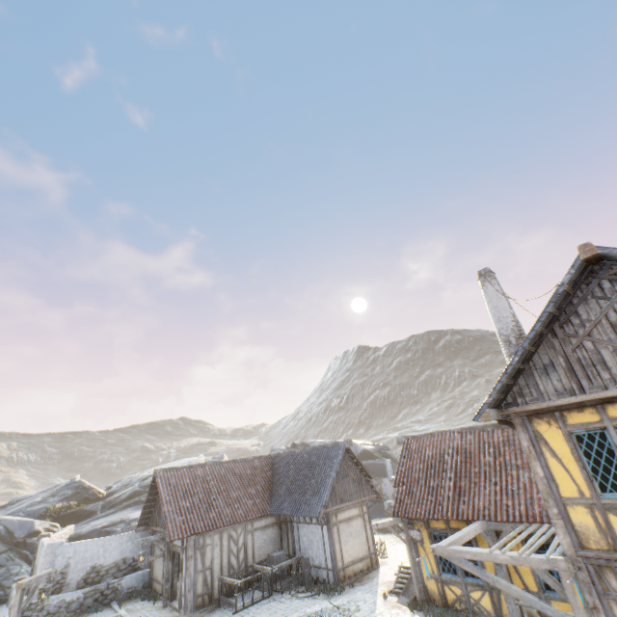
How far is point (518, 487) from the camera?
10344 millimetres

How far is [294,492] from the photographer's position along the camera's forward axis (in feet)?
56.5

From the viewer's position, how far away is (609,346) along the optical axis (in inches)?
260

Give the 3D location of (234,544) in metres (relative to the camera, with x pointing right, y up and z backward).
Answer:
(-3.78, -12.07, -15.80)

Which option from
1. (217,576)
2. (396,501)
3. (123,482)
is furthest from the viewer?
(123,482)

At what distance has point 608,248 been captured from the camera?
252 inches

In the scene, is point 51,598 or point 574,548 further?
point 51,598

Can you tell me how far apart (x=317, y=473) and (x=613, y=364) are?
14459 mm

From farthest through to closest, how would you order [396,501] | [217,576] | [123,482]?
[123,482] > [217,576] > [396,501]

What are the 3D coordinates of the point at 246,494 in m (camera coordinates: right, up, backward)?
(-3.64, -10.86, -18.05)

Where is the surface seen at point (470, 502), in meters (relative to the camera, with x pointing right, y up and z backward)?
(5.79, -6.92, -10.99)

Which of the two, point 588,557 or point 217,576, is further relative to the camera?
point 217,576

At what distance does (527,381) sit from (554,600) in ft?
22.8

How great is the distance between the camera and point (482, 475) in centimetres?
1154

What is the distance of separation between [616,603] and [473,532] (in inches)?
148

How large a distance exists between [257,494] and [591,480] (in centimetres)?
1659

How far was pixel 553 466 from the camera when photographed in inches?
280

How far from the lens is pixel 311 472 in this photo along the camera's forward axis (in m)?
17.5

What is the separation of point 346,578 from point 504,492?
9.05 m

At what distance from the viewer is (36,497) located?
28891mm

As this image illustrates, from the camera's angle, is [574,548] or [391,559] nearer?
[574,548]

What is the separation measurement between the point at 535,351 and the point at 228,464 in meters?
18.5

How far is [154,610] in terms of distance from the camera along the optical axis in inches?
574
